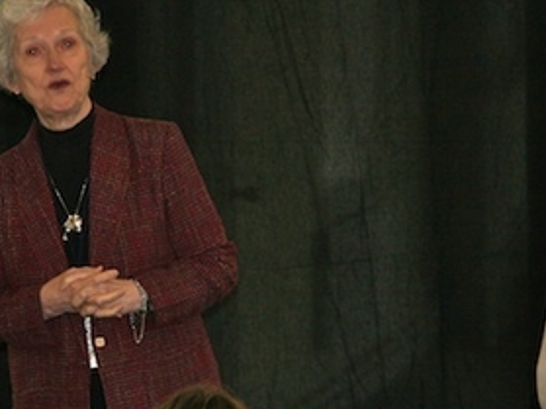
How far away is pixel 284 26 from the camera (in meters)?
9.52

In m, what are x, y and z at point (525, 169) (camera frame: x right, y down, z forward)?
(0.69, -0.10, 9.45)

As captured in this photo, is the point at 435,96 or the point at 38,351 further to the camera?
the point at 435,96

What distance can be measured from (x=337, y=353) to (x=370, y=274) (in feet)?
0.80

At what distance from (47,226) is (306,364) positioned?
2005 millimetres

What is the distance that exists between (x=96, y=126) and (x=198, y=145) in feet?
5.77

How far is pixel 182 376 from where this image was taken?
7723 mm

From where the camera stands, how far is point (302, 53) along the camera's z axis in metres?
9.52

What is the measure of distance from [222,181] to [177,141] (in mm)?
1710

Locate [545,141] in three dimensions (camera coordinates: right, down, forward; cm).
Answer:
(74, -17, 944)

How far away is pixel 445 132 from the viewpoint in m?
9.49

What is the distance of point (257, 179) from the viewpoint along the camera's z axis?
960 centimetres

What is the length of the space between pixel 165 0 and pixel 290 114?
1.53 ft

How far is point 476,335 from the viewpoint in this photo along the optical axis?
957cm

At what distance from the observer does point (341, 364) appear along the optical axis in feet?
31.7

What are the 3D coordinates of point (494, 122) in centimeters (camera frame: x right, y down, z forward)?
(61, -23, 946)

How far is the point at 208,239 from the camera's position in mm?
7813

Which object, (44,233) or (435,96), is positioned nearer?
(44,233)

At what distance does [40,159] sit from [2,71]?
242mm

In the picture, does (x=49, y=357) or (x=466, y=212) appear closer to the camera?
(x=49, y=357)

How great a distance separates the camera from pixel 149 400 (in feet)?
24.9
